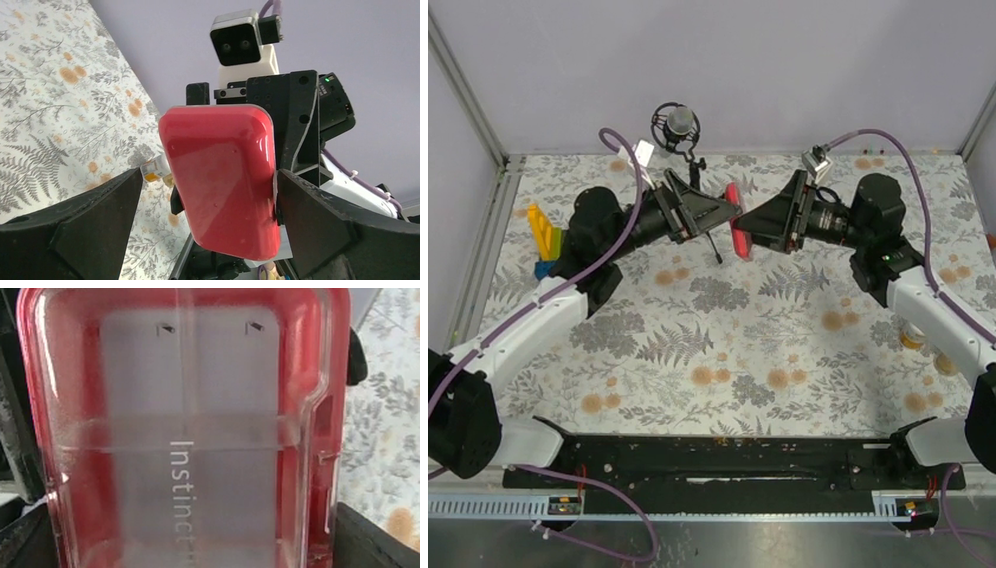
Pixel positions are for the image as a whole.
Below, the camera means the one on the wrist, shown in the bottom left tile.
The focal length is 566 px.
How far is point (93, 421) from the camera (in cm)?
12.6
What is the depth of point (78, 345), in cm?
12.1
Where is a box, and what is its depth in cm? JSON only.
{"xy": [187, 472], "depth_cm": 12.6}
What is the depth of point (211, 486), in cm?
12.7
